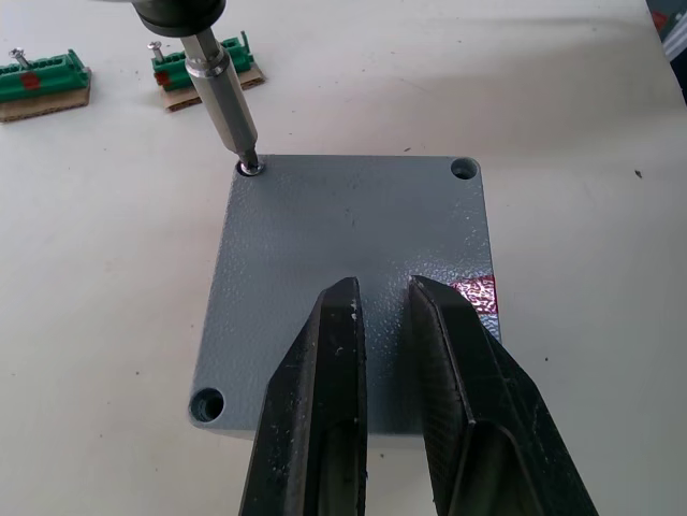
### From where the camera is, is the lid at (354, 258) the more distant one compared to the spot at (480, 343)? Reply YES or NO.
YES

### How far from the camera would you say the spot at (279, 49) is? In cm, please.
23.5 centimetres

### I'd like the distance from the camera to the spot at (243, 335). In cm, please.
9.8 centimetres

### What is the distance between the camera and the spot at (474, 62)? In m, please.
0.224 metres

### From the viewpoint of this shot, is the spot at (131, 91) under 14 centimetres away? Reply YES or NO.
NO

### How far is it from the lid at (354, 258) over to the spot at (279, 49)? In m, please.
0.178 metres

